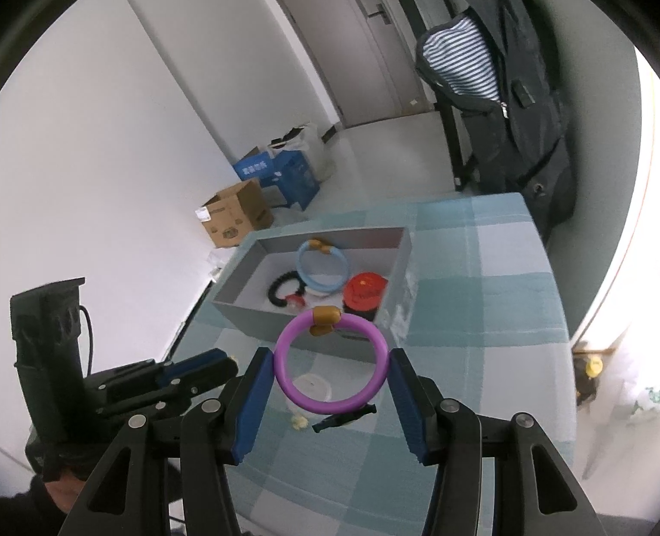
> From where this photo was taken, how far away is the white round dish near (311, 388), in inches?
8.1 inches
> The small dark clip near (344, 418) or point (210, 286), which one's closer?
The small dark clip near (344, 418)
> Need depth of the pale flower earring near (299, 421) from the camera. In inches, please.
7.2 inches
> Roughly how far is the pale flower earring near (299, 421) from point (435, 473) in the actual scene, in inches?
4.4 inches
> what depth is point (381, 487) at
In inches, please.
5.0 inches
> the depth at point (254, 327), in inches?
9.7 inches
